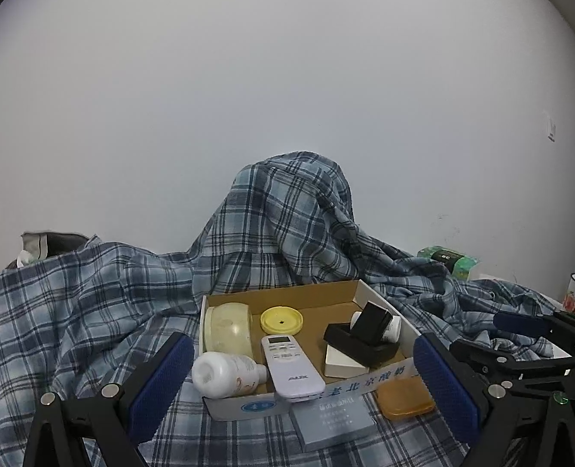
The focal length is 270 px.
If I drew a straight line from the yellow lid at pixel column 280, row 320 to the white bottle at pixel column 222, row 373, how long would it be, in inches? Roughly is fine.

7 inches

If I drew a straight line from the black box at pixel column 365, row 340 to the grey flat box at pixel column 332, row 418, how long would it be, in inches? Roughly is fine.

4 inches

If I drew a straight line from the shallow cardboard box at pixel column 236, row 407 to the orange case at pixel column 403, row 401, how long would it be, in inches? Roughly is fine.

6 inches

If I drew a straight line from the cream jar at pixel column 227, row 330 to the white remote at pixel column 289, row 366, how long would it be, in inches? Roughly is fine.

3 inches

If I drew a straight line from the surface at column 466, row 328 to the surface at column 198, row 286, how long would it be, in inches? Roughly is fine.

16 inches

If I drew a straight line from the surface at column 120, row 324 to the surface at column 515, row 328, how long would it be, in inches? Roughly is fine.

17 inches

